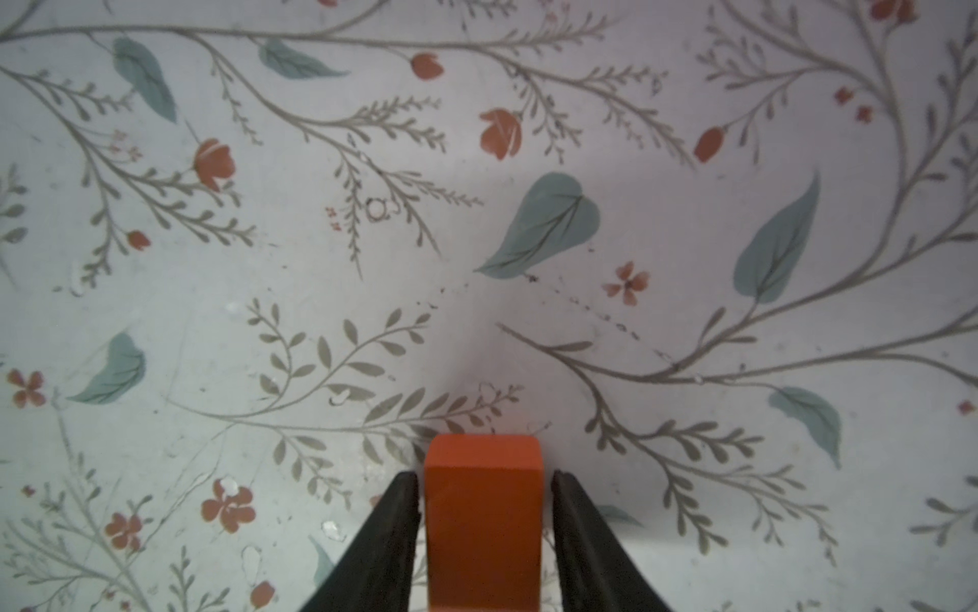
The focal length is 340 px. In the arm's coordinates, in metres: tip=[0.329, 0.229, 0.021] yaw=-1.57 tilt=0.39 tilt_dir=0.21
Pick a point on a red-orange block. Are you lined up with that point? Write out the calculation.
Red-orange block: pixel (484, 519)
Where the gripper would land: (482, 492)
Error right in the picture ≈ 0.002 m
Error up in the picture ≈ -0.001 m
Picture right, in the arm's axes = (cos(yaw), sin(yaw)) = (cos(-1.57), sin(-1.57)) = (0.001, -1.000)
Picture up, in the arm's axes = (-sin(yaw), cos(yaw)) = (1.000, 0.001)
Move = error right × picture right + error up × picture up = 0.002 × (0.001, -1.000) + (-0.001) × (1.000, 0.001) = (-0.001, -0.002) m
Goal = tip + move = (0.329, 0.229) + (-0.001, -0.002) = (0.328, 0.227) m
Length of the move = √((-0.001)² + (-0.002)²) = 0.002 m
Lined up (within 0.02 m)? 0.002 < 0.02, so yes
